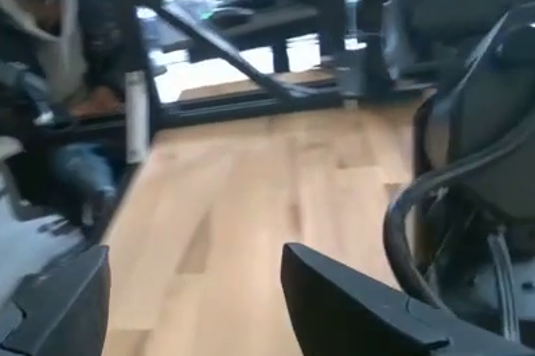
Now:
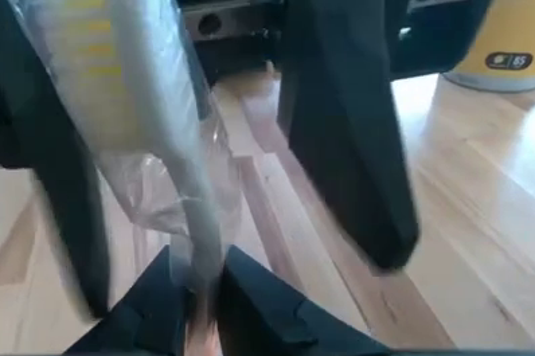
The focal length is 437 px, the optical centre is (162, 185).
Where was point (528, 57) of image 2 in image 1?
out of view
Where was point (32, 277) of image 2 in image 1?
[211, 269]
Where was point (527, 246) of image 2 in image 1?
out of view
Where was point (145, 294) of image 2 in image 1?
on the gripper
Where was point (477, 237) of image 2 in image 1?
out of view
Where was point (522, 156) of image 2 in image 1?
out of view
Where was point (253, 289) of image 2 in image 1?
on the gripper
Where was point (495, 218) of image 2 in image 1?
out of view
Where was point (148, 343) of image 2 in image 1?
on the gripper
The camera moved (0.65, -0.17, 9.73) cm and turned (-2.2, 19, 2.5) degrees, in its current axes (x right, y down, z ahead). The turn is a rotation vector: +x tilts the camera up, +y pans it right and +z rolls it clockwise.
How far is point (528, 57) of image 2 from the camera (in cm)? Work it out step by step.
Match in image 1: out of view, so can't triangulate
Depth ≈ 45.2 cm
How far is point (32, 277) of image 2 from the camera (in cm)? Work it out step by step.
Match in image 1: (211, 269)
Lens distortion: small
Without the rotation = (211, 269) rotated by (2.2, -19, -2.5) degrees = (68, 254)
Parallax in x = 68 − 32 = 36 px
Pixels from centre = 68 − 162 = -94 px
Depth = (focal length × move right − pixels from centre × move ahead) ÷ parallax = (437 × 0.65 − (-94) × 9.73) ÷ 36 = (284.05 − (-914.62)) ÷ 36 = 1198.67 ÷ 36 = 33.3 cm
